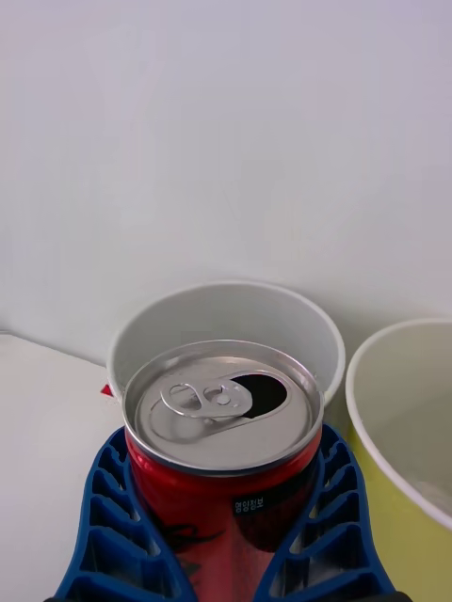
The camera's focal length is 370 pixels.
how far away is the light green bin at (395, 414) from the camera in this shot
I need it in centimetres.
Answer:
The light green bin at (395, 414) sits about 35.6 cm away.
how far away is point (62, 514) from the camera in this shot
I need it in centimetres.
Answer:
Point (62, 514) sits about 43.1 cm away.
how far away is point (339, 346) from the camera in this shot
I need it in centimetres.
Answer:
Point (339, 346) sits about 31.4 cm away.
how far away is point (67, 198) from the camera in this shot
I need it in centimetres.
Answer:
Point (67, 198) sits about 46.5 cm away.
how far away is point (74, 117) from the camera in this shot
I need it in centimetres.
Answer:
Point (74, 117) sits about 40.3 cm away.
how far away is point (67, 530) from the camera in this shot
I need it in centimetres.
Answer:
Point (67, 530) sits about 41.5 cm away.
